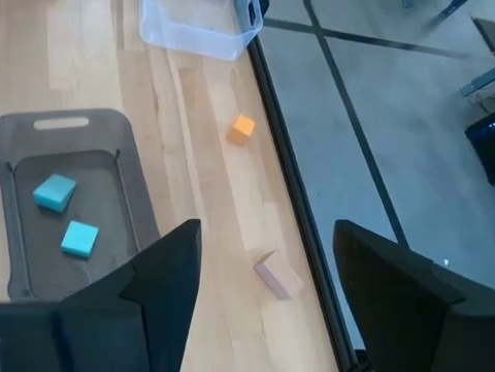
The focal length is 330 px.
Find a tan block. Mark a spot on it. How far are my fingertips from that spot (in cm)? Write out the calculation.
Where the fingertips would meet: at (264, 241), depth ≈ 10.9 cm
Tan block: at (277, 274), depth ≈ 45.3 cm
Forward = object depth - fingertip depth = 45.3 - 10.9 = 34.4 cm
Right of the fingertips ≈ 5.2 cm
Down from the fingertips ≈ 10.4 cm
Total distance = √(forward² + right² + down²) = √(34.4² + 5.2² + 10.4²) = 36.3 cm
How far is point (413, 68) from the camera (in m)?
2.549
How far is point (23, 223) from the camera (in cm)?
37.9
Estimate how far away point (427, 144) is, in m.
2.266
